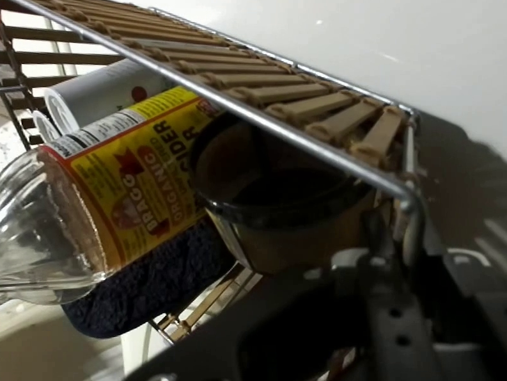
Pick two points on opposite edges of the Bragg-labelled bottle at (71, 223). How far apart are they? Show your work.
Real size: about 6.8 cm
Edge pixels: (27, 152), (105, 277)
Size in the image = sqrt((105 - 27)^2 + (277 - 152)^2) = 147 px
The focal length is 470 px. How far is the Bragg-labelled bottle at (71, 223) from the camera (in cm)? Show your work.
Depth = focal length * real size / size in the image = 470 * 6.8 / 147 = 21.7 cm
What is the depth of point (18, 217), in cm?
20.9
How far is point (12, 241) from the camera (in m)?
0.209
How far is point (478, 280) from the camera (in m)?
0.119
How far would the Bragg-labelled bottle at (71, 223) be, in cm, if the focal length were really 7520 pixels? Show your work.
Depth = focal length * real size / size in the image = 7520 * 6.8 / 147 = 347.9 cm
